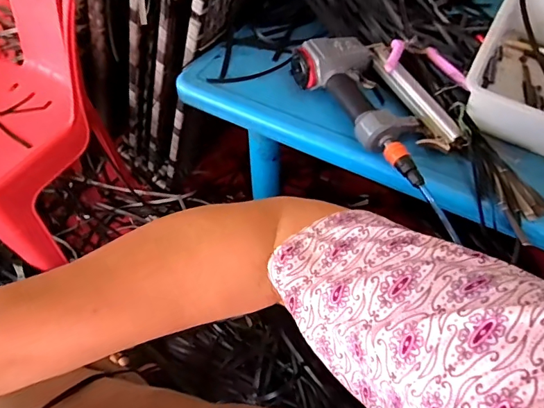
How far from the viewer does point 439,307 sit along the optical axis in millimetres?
199

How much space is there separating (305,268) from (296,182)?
38.92 inches

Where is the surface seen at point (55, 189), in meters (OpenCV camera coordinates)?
(-0.578, -0.040, 1.188)

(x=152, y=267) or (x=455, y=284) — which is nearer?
(x=455, y=284)

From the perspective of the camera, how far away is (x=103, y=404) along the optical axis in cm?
45.5

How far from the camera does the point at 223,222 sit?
290mm

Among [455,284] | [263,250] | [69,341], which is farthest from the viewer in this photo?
[263,250]

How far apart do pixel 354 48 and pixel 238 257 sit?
0.476 m

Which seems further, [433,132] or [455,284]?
[433,132]

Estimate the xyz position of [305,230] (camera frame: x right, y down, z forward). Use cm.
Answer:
(2.1, 1.7, 28.2)

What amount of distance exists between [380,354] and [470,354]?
46 millimetres

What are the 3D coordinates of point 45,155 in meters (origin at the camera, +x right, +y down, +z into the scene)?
(-0.431, -0.092, 0.847)

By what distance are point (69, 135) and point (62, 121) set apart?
3.6cm

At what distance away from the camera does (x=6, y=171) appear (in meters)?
0.824

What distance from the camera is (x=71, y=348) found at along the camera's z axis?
257 millimetres

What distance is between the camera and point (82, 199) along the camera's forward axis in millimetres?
1164

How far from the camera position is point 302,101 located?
26.06 inches

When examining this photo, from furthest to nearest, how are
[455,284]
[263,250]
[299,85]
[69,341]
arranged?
[299,85] → [263,250] → [69,341] → [455,284]

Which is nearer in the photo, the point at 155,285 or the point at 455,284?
the point at 455,284

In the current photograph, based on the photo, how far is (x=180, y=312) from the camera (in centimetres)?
28.1

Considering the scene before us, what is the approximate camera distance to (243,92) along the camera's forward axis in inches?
27.00

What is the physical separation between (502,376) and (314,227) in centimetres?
13.9

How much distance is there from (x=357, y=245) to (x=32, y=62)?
3.211ft
